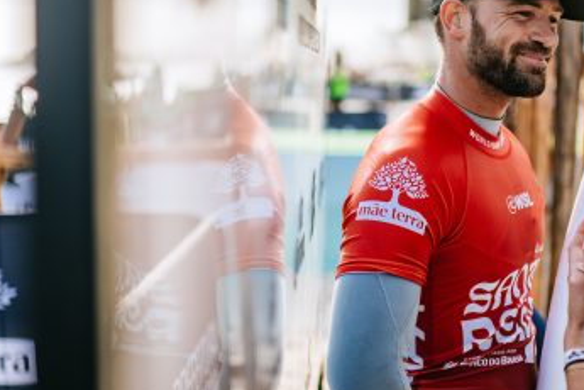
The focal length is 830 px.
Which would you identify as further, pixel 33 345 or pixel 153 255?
pixel 153 255

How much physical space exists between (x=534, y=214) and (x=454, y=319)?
0.32m

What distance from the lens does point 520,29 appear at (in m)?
1.78

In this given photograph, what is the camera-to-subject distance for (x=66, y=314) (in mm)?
455

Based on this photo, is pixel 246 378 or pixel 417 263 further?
pixel 417 263

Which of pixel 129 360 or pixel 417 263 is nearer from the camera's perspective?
pixel 129 360

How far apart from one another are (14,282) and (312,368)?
7.40ft

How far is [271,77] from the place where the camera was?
4.19 ft

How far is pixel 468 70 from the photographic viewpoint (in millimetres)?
1773

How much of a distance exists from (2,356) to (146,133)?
3.87m

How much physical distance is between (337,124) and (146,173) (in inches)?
698

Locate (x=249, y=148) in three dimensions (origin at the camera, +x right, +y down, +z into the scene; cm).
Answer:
(-5, -5, 95)

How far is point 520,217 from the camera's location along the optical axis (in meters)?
1.70

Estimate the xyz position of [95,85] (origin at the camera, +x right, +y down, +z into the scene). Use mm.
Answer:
(-101, -56, 443)

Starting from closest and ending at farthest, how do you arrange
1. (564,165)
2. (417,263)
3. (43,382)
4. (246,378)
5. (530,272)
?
(43,382)
(246,378)
(417,263)
(530,272)
(564,165)

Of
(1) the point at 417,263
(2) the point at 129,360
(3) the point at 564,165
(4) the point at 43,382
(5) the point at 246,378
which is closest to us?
(4) the point at 43,382

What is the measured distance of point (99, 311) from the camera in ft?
1.50

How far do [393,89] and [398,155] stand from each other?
25083 millimetres

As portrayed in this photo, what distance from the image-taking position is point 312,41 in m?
2.01

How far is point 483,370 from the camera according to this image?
1.66 m

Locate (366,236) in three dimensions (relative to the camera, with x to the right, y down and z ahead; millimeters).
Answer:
(133, 74, 1475)

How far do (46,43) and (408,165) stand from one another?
1.15m

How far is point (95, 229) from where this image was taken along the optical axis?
452 millimetres
